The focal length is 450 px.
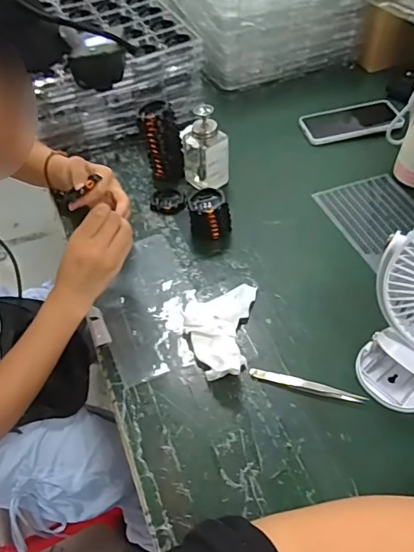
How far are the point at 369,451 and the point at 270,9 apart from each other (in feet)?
2.598

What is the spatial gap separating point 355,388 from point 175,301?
0.806 feet

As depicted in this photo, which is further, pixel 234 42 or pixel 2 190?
pixel 2 190

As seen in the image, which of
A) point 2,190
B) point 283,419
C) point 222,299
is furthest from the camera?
point 2,190

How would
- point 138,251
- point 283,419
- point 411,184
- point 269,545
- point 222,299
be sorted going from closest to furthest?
point 269,545 < point 283,419 < point 222,299 < point 138,251 < point 411,184

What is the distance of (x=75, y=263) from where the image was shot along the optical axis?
0.538m

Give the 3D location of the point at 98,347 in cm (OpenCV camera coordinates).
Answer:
(-13.5, 9.0, 55.3)

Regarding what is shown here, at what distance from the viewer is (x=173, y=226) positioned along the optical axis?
0.702 metres

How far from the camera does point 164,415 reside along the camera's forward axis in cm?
48.4

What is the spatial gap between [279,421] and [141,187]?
0.459 meters

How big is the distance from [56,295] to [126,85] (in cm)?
41.7

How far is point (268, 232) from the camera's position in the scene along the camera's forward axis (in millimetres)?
690

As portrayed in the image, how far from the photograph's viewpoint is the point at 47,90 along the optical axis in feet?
2.449

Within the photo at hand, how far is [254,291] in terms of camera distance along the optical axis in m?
0.600

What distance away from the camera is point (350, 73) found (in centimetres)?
101.6

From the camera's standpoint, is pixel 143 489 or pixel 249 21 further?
pixel 249 21

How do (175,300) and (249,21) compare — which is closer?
(175,300)

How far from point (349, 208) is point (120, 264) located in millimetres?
367

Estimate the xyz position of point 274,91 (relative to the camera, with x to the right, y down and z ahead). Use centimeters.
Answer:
(13.9, -37.1, 99.1)

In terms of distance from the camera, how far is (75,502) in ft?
2.229

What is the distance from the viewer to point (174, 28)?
0.874 meters

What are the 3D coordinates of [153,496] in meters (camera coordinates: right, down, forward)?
(-0.052, 0.218, 0.424)

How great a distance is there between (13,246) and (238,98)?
137.8cm
